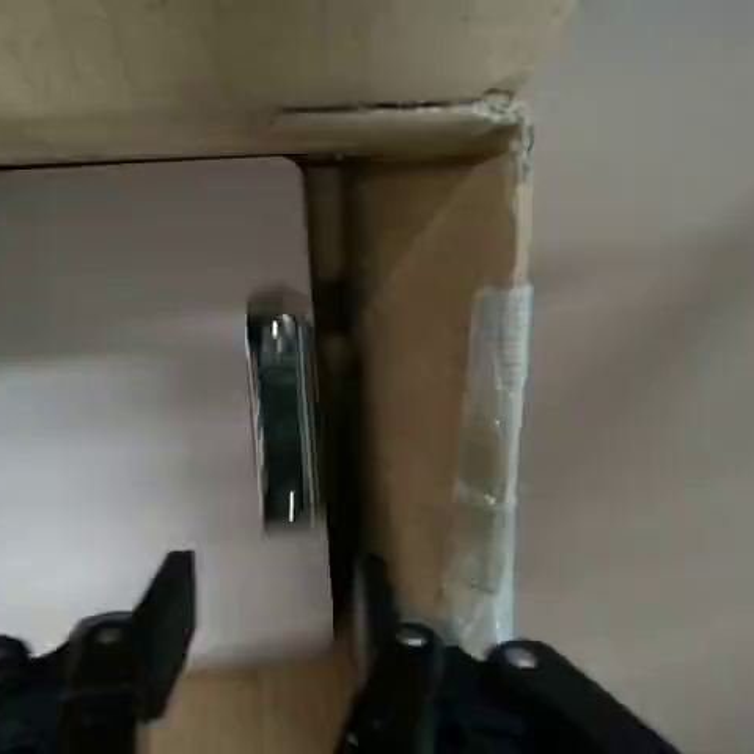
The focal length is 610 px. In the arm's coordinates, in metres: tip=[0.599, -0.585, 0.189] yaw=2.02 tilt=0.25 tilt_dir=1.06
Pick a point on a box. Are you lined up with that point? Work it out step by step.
Box: pixel (396, 110)
Going straight down, the gripper lands at: (255, 406)
Offset right in the picture ≈ 0.029 m
Offset up in the picture ≈ 0.111 m
Picture right, in the arm's axes = (cos(yaw), sin(yaw)) = (cos(2.02), sin(2.02)) = (-0.434, 0.901)
Picture up, in the arm's axes = (-sin(yaw), cos(yaw)) = (-0.901, -0.434)
Move = offset right × picture right + offset up × picture up = 0.029 × (-0.434, 0.901) + 0.111 × (-0.901, -0.434) = (-0.113, -0.022) m
Goal = tip + move = (0.599, -0.585) + (-0.113, -0.022) = (0.486, -0.607) m
Length of the move = √((-0.113)² + (-0.022)²) = 0.115 m
Lined up (within 0.02 m)? 0.115 ≥ 0.02, so no
